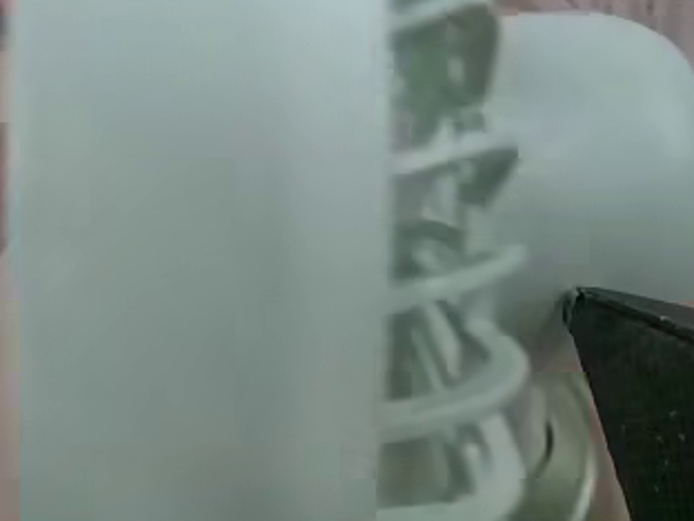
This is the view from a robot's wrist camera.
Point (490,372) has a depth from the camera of 2.9 inches.
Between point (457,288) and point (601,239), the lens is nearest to point (457,288).
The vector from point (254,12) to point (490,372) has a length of 1.4 inches.
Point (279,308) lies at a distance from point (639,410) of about 1.9 inches.
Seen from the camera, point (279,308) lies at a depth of 2.3 inches.
